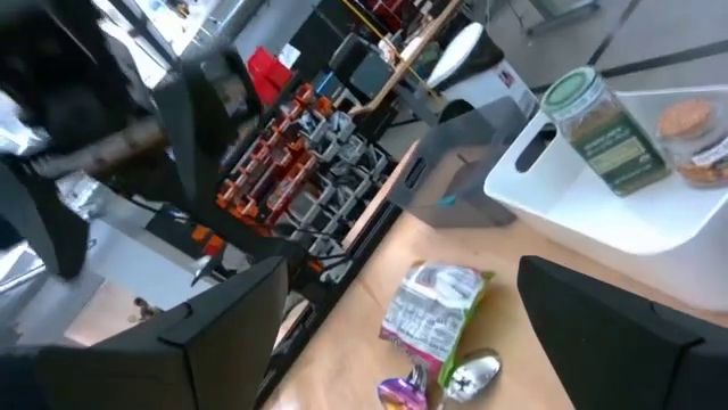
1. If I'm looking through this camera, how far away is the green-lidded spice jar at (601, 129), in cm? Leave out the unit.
27.6
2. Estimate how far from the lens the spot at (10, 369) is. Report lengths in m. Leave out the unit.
0.035
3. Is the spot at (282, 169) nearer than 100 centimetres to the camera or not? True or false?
False
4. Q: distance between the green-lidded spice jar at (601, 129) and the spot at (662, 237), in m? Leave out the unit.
0.090
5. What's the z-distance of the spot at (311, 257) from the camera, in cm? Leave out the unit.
68.6
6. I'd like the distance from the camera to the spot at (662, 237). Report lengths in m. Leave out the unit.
0.267
